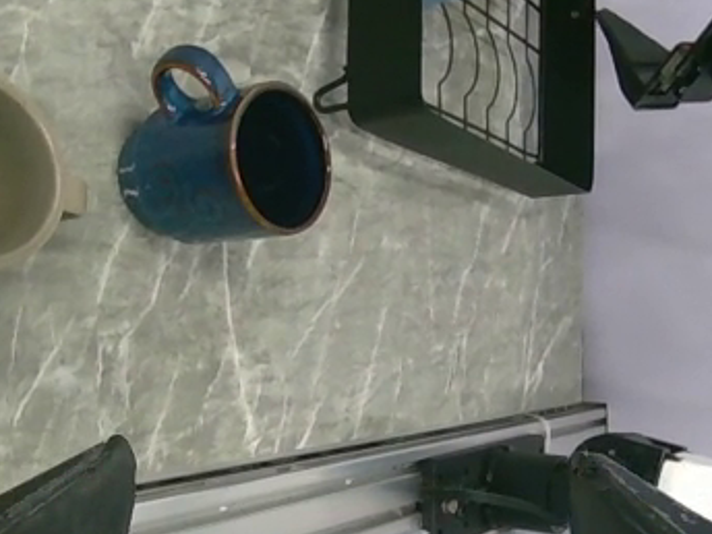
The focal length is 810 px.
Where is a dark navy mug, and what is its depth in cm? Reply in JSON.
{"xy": [230, 166], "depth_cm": 32.0}
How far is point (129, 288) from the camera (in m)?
0.38
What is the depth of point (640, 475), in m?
0.57
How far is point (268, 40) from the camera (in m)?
0.45
